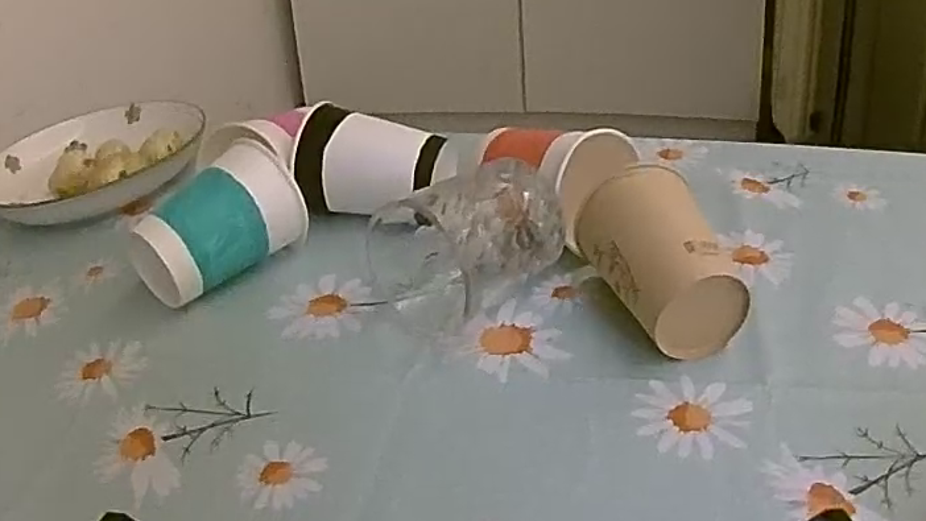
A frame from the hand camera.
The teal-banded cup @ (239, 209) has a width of 6.3 centimeters.
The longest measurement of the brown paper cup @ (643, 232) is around 10.2 centimeters.
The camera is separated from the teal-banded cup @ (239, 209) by 44.8 centimeters.
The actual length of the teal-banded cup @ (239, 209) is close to 10.7 centimeters.
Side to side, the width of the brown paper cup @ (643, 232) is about 5.5 centimeters.
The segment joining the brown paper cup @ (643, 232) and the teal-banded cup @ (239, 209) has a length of 22.5 centimeters.
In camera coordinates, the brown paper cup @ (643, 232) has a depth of 38.3 centimeters.
